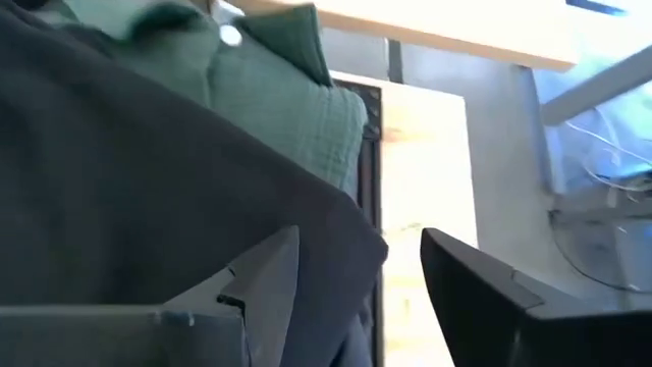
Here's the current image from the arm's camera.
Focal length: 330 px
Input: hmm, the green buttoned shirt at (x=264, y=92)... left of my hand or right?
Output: Left
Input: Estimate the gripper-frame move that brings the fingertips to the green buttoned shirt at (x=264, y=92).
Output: Left by 4.5 centimeters, up by 4.0 centimeters, forward by 9.1 centimeters
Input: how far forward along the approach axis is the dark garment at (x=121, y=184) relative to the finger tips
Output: About 2.8 centimeters
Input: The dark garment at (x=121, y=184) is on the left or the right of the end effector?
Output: Left
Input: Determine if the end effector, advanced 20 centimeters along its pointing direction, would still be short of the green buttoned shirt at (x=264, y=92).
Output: No
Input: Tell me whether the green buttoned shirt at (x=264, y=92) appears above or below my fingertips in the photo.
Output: Above
